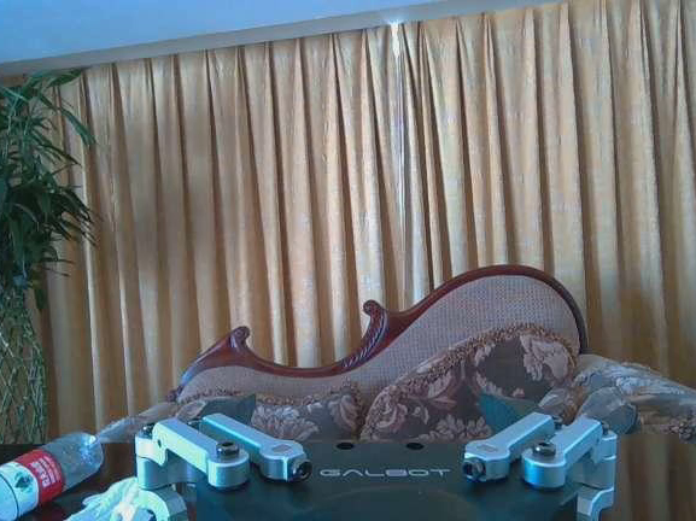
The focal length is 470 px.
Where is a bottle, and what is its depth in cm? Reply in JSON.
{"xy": [28, 481], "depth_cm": 54.2}
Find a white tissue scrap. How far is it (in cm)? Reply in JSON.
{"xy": [113, 507], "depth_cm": 52.2}
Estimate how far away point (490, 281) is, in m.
1.833
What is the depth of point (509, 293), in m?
1.795
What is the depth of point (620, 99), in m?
2.297
